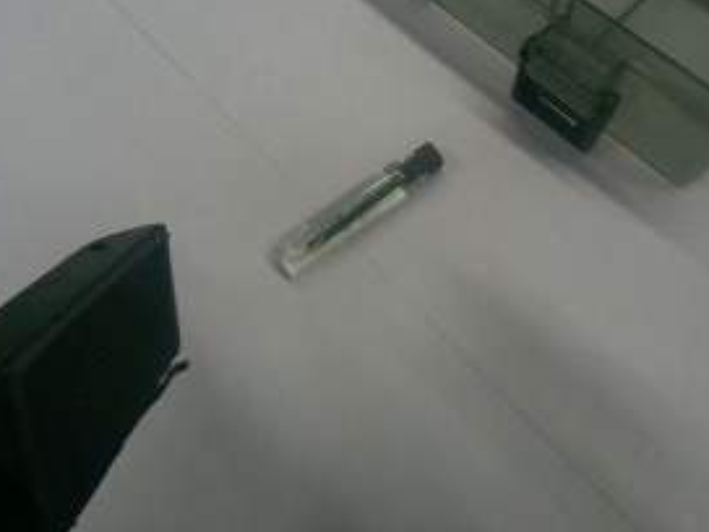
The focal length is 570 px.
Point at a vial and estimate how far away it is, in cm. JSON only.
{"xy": [358, 212], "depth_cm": 15.3}
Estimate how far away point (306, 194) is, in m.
0.163
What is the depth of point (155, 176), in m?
0.170
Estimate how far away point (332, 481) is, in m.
0.137
